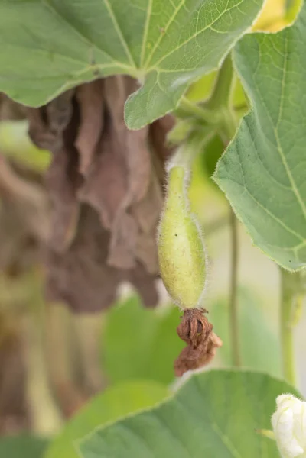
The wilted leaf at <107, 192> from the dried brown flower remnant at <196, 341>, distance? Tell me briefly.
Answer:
Best guess: 9.9 cm.
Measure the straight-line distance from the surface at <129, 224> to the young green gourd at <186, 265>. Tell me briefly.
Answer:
About 8.7 cm.
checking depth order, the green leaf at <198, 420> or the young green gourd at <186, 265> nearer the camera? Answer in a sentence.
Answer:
Pretty sure it's the young green gourd.
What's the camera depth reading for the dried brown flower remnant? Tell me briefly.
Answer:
Close to 31.2 cm.
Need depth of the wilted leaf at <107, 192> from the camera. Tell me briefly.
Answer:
Somewhere near 38.8 cm.
